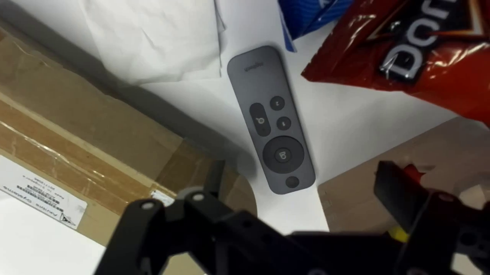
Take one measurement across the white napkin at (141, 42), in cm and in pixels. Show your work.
Real span ≈ 10.3 cm
Opposite edges: (93, 42), (218, 42)
Span in the image = 218 - 93 = 125 px
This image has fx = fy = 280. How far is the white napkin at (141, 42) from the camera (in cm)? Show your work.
Depth = focal length × real span / span in the image = 280 × 10.3 / 125 = 23.1 cm
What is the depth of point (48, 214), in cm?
25.2
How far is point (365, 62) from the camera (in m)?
0.173
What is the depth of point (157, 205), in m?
0.108
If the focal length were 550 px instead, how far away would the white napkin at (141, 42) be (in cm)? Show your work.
Depth = focal length × real span / span in the image = 550 × 10.3 / 125 = 45.3 cm
